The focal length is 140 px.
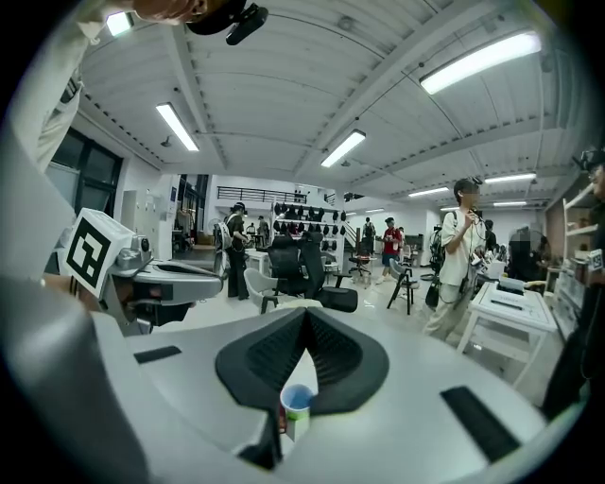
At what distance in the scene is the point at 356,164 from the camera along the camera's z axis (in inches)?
125.41

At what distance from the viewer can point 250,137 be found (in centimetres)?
218.0

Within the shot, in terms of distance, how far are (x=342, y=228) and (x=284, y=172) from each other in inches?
91.07

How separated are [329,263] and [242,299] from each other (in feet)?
7.118

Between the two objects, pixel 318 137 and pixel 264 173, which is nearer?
pixel 318 137

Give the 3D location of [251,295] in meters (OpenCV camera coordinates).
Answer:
(-0.474, 0.493, 1.129)

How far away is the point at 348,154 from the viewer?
2.770 meters

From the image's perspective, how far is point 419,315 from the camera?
1.681m

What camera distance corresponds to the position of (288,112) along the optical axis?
165.5 centimetres

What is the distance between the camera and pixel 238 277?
6.863ft

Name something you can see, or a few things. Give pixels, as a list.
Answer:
- cup (295, 402)

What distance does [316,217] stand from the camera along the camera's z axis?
3.718 metres

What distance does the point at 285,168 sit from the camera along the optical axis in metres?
3.729

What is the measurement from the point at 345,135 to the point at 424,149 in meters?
1.591

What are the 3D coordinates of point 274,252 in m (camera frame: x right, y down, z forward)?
(-0.517, 0.235, 2.219)

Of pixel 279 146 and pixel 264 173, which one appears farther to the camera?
pixel 264 173

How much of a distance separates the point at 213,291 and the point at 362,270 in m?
4.401

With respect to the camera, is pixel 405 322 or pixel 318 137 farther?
pixel 318 137
